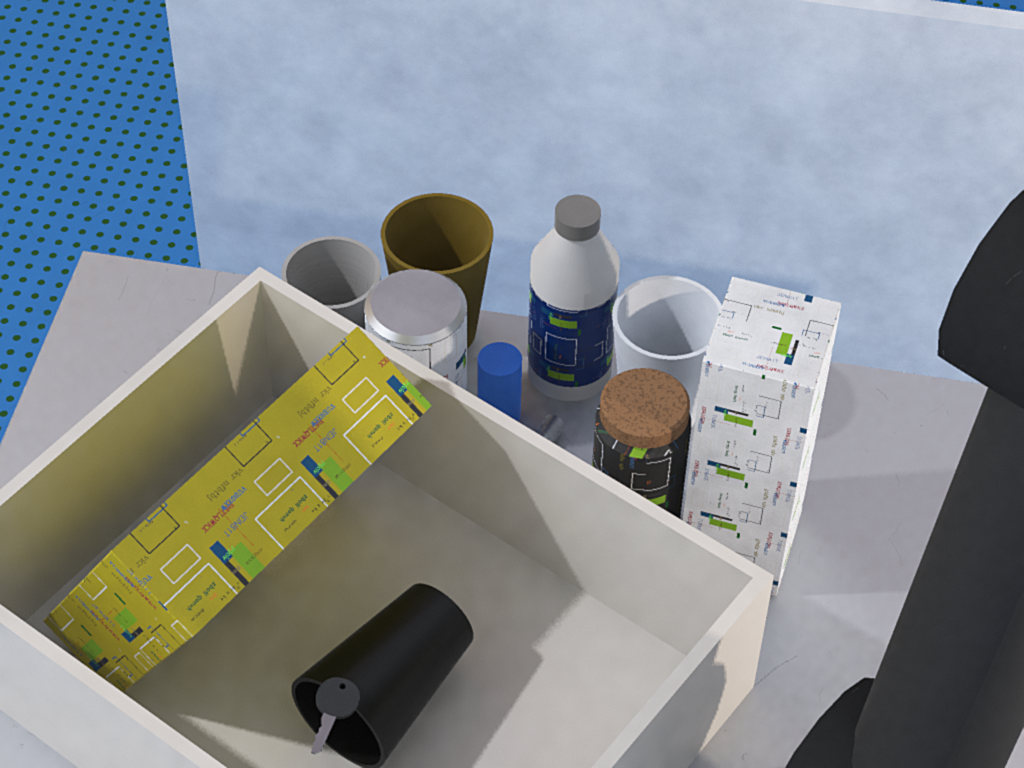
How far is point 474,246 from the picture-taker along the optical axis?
1.535 metres

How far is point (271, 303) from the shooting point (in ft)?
4.753

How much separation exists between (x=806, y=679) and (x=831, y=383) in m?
0.247

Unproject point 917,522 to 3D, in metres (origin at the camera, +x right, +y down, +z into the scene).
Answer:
(0.269, 0.092, 1.470)

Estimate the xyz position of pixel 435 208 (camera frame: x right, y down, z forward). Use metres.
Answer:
(-0.053, -0.121, 1.527)

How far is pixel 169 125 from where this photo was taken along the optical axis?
2935 millimetres

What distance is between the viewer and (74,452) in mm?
1356

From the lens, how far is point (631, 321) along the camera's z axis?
148.9 centimetres

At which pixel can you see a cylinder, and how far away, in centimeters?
(500, 378), 147.3 centimeters

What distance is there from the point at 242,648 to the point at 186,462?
5.81 inches

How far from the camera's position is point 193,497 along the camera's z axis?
1256 mm

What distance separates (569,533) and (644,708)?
0.606ft

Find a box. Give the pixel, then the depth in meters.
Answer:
(759, 420), 1.307 meters

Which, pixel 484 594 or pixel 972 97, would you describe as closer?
pixel 484 594

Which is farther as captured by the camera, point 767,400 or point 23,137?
point 23,137

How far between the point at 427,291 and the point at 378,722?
0.963 feet

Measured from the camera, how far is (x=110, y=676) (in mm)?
1351

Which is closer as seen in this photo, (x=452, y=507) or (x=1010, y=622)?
(x=1010, y=622)

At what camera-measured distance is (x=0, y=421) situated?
2605 mm
